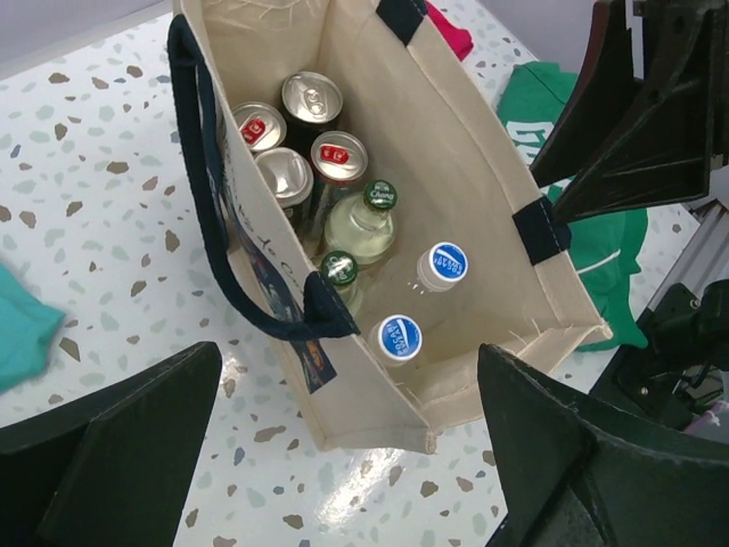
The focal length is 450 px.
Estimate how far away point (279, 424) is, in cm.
43.5
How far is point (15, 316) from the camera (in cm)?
38.3
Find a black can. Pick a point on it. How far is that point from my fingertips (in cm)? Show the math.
Where the fingertips would meet: at (347, 350), depth ~ 14.8 cm
Black can: at (312, 101), depth ~ 39.0 cm
Forward = object depth - fingertip depth = 39.0 - 14.8 = 24.2 cm
Right of the fingertips ~ -4.4 cm
Down from the fingertips ~ -17.9 cm
Total distance = sqrt(forward**2 + right**2 + down**2) = sqrt(24.2**2 + (-4.4)**2 + (-17.9)**2) = 30.4 cm
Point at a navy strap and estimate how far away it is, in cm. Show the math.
Pixel: (545, 239)
Edge pixels: (529, 203), (554, 254)
Size in the image = sqrt((554 - 529)**2 + (254 - 203)**2) = 57 px
Actual size ~ 3.7 cm
Depth = focal length * actual size / size in the image = 450 * 3.7 / 57 = 29.2 cm
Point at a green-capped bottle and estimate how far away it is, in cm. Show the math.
Pixel: (360, 227)
Edge pixels: (336, 204), (395, 235)
Size in the image = sqrt((395 - 336)**2 + (235 - 204)**2) = 67 px
Actual size ~ 5.8 cm
Depth = focal length * actual size / size in the image = 450 * 5.8 / 67 = 39.0 cm
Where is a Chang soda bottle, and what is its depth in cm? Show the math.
Pixel: (395, 336)
Edge pixels: (383, 320), (410, 360)
Size in the image = sqrt((410 - 383)**2 + (360 - 320)**2) = 48 px
Actual size ~ 2.9 cm
Depth = focal length * actual size / size in the image = 450 * 2.9 / 48 = 27.2 cm
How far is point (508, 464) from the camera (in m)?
0.114
